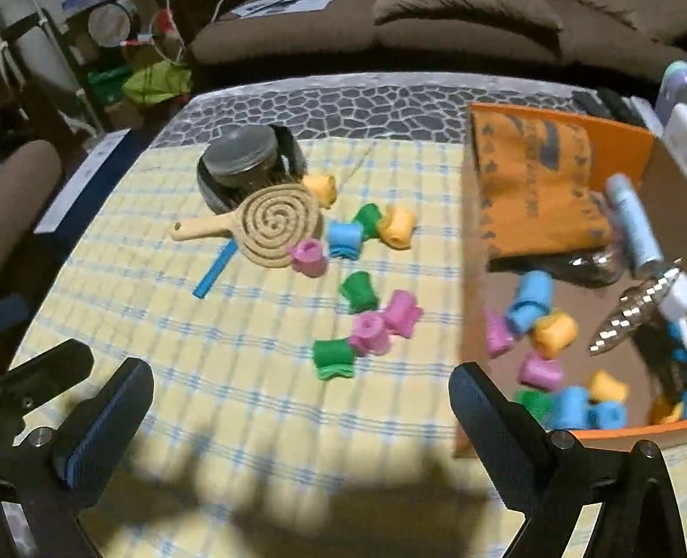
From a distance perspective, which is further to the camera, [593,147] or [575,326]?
[593,147]

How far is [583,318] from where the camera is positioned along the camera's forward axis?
25.7 cm

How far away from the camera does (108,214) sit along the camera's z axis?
0.407 metres

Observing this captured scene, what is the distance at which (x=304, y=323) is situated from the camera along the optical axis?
0.287m

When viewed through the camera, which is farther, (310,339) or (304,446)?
(310,339)

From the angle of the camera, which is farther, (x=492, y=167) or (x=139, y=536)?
(x=492, y=167)

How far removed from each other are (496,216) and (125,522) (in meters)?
0.401

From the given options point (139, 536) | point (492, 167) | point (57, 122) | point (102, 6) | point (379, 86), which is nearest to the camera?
point (139, 536)

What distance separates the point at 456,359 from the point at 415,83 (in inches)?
17.46

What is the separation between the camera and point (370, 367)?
264mm

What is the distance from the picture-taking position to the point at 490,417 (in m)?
0.083

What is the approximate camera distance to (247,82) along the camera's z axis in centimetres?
100.2

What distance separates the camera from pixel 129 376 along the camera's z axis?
0.083 meters

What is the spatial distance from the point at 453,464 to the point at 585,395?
10.6cm

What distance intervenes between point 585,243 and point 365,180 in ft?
0.772

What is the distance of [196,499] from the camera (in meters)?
0.212

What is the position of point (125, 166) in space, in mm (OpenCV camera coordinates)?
(-582, -300, 800)

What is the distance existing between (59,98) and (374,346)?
5.156 feet

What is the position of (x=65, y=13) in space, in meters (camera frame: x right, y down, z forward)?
(-1.282, -1.253, 0.943)

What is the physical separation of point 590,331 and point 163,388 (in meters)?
0.363

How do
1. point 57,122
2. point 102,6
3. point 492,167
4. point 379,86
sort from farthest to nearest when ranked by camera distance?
point 102,6 > point 57,122 > point 379,86 > point 492,167

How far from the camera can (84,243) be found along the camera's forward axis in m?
0.380

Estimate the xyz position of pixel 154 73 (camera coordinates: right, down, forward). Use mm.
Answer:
(-677, -752, 1019)
